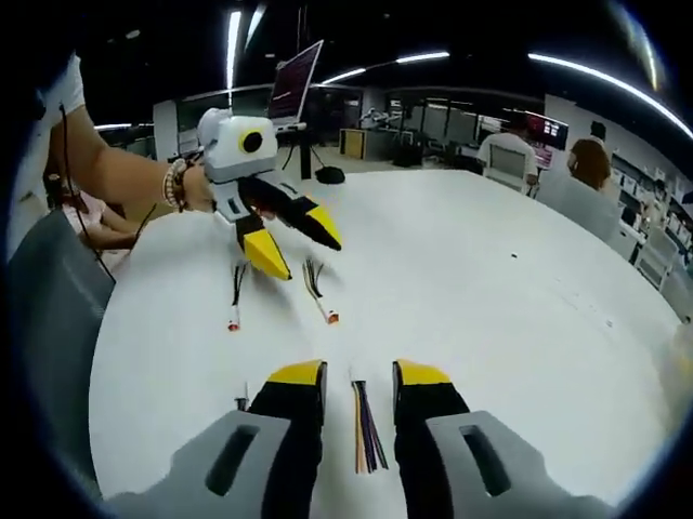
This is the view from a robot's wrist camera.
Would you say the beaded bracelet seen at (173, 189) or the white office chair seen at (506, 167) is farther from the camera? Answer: That would be the white office chair.
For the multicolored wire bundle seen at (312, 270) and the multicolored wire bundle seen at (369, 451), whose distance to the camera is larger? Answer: The farther one is the multicolored wire bundle seen at (312, 270).
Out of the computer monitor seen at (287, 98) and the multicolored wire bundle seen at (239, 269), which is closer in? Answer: Going with the multicolored wire bundle.
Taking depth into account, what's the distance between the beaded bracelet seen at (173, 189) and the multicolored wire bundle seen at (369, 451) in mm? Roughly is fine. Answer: Somewhere around 320 mm.
